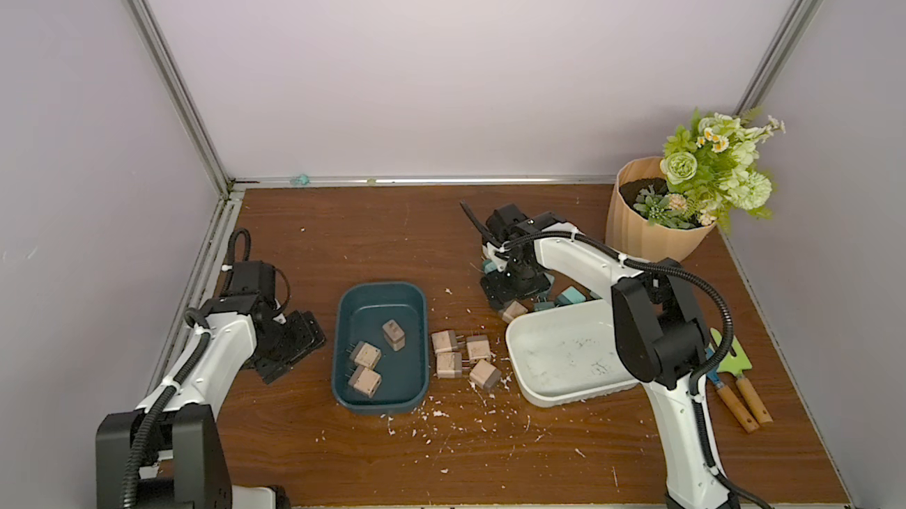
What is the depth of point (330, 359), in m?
0.878
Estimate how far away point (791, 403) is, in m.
0.890
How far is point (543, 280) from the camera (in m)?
0.941
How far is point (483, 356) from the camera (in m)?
0.916
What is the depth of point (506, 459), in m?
0.829
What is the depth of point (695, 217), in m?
0.929
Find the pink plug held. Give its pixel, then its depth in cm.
(365, 353), 91.6 cm
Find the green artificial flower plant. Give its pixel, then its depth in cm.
(708, 167), 87.1 cm
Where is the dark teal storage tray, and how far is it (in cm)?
(364, 309), 99.5 cm
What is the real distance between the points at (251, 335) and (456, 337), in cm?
42.3
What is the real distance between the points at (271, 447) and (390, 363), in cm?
24.3
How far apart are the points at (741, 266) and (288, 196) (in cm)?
106.6
